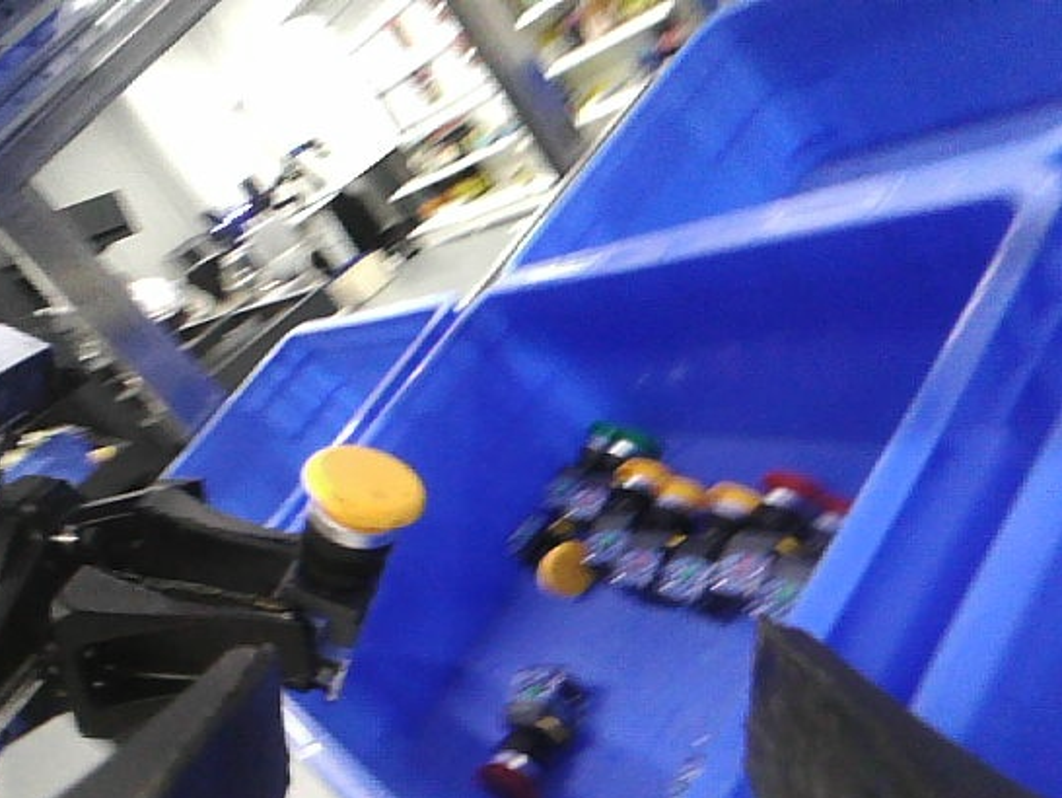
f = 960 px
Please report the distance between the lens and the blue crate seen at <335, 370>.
106.1 cm.

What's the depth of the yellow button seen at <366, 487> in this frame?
28.7 cm.

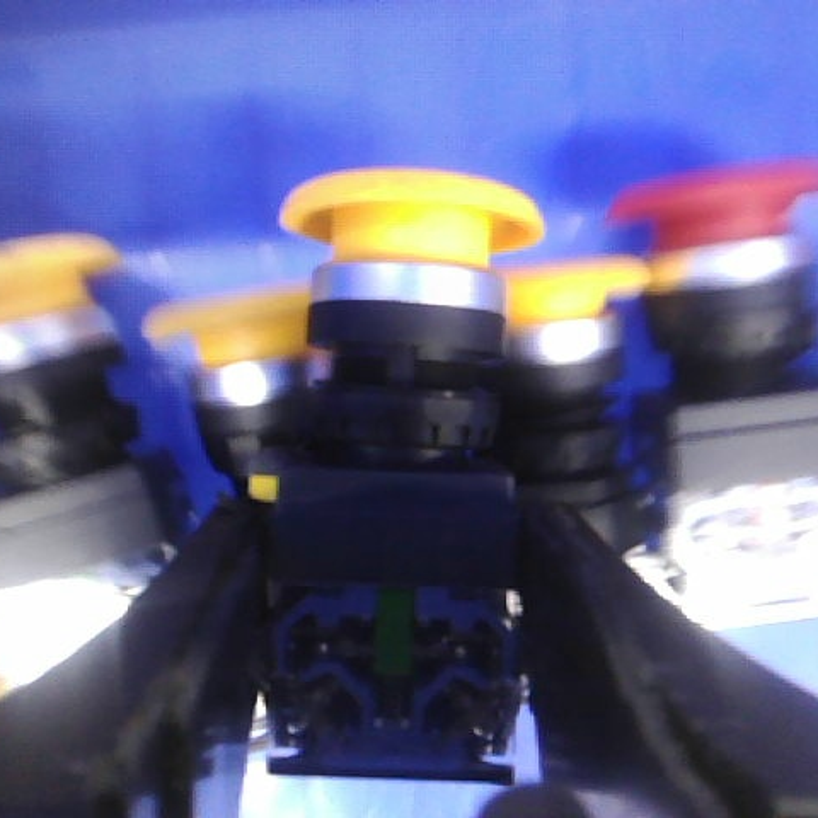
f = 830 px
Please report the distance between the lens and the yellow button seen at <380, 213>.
10.9 cm.

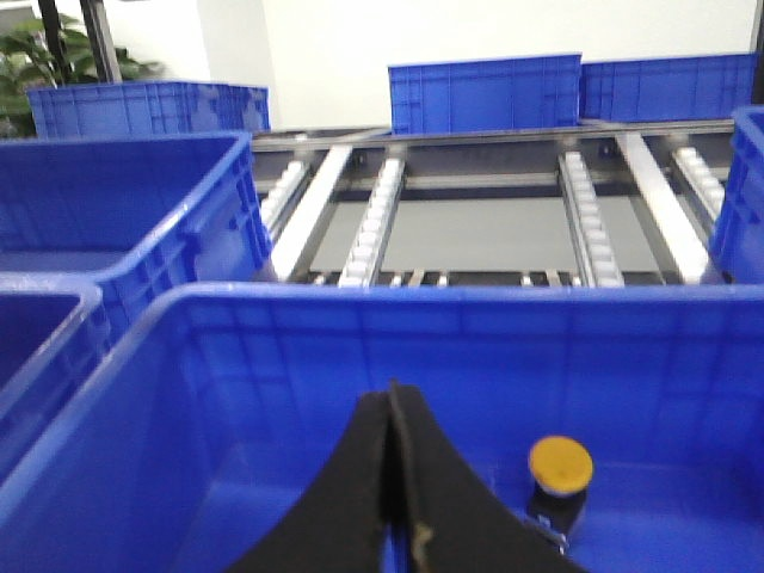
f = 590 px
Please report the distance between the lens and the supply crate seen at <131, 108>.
150.3 cm.

